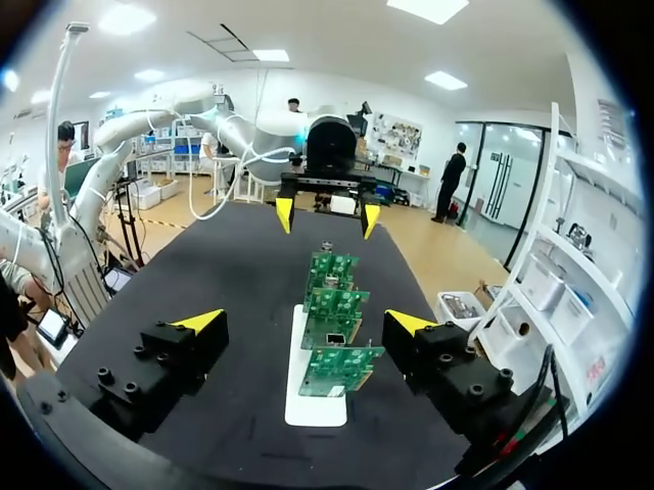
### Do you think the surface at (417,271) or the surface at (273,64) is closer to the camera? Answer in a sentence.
Weighing the surface at (417,271) against the surface at (273,64) for camera distance, the nearer is the surface at (417,271).

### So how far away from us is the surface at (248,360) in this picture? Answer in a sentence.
In this image, the depth of the surface at (248,360) is roughly 0.270 m.

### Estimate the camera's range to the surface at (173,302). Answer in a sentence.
In this image, the depth of the surface at (173,302) is roughly 0.332 m.

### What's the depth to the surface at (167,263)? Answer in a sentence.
In this image, the depth of the surface at (167,263) is roughly 0.428 m.

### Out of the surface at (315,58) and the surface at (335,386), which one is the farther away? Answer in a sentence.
Of the surface at (315,58) and the surface at (335,386), the camera is farther from the surface at (315,58).

